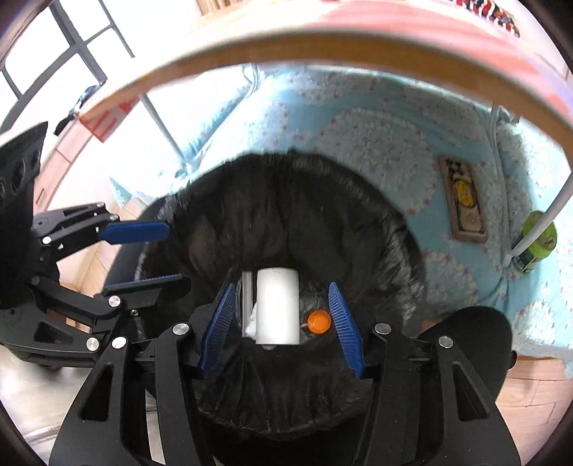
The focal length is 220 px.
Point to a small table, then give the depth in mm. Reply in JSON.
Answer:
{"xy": [322, 47], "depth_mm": 67}

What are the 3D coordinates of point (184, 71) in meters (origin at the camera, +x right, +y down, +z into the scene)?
(-0.064, -0.103, 0.101)

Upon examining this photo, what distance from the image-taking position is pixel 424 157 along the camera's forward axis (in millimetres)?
315

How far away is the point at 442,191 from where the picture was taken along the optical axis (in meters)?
0.289

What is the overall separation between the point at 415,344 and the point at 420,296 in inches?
2.23

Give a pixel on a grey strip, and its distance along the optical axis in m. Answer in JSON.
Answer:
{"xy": [247, 301], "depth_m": 0.302}

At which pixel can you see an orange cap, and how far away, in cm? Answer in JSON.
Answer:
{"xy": [319, 322], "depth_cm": 26.8}

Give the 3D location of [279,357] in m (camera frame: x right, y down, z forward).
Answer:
(-0.008, 0.152, 0.242)

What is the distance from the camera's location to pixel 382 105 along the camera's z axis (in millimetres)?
375

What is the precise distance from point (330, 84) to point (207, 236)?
46.5 centimetres

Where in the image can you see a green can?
[535,242]

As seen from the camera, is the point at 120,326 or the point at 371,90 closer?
the point at 120,326

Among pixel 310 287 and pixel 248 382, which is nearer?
pixel 248 382

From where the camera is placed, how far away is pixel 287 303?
268 millimetres

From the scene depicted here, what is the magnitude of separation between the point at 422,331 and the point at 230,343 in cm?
26.4

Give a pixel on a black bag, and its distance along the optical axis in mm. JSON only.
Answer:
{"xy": [287, 201], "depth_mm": 205}

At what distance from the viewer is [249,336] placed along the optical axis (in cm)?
27.7

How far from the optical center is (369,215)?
0.145 meters

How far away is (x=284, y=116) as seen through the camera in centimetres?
42.5

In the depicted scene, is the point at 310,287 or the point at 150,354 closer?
the point at 150,354

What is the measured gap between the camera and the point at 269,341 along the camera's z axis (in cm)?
25.3

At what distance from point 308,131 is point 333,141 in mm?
57

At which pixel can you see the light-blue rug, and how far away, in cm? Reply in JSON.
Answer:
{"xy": [376, 143], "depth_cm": 34.3}
